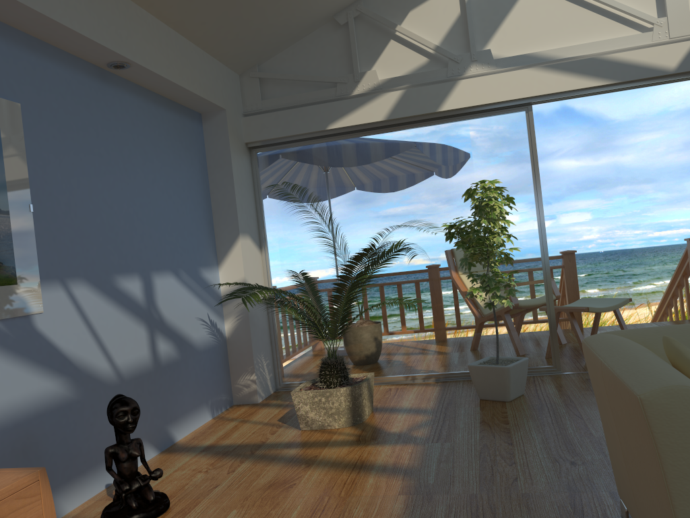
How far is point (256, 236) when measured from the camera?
15.7ft

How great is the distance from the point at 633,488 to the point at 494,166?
306cm

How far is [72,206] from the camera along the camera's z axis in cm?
295

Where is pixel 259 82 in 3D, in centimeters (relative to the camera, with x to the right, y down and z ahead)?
(-69, -142, 480)

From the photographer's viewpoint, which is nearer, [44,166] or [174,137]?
[44,166]

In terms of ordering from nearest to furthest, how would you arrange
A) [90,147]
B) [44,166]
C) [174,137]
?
[44,166] < [90,147] < [174,137]

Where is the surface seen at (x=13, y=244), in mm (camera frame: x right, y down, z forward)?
(-1410, -62, 2538)

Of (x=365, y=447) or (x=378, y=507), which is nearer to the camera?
(x=378, y=507)

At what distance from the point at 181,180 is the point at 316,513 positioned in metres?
2.50

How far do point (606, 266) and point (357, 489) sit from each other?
902 centimetres

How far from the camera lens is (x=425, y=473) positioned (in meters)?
2.69

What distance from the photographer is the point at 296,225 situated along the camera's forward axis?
4.79m

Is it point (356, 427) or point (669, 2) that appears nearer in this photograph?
point (356, 427)

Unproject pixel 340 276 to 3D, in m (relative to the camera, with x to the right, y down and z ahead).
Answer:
(-0.02, 0.10, 3.40)

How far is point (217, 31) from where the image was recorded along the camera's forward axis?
4.03 m

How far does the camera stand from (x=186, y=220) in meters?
4.08

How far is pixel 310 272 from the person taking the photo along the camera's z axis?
4.77m

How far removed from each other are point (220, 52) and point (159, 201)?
1276 mm

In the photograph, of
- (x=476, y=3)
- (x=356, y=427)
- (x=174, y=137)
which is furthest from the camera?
(x=476, y=3)

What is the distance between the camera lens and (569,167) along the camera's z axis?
1049cm

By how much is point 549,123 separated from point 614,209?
1878 mm

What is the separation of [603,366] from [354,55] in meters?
3.48

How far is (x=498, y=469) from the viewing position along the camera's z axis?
2.65 metres
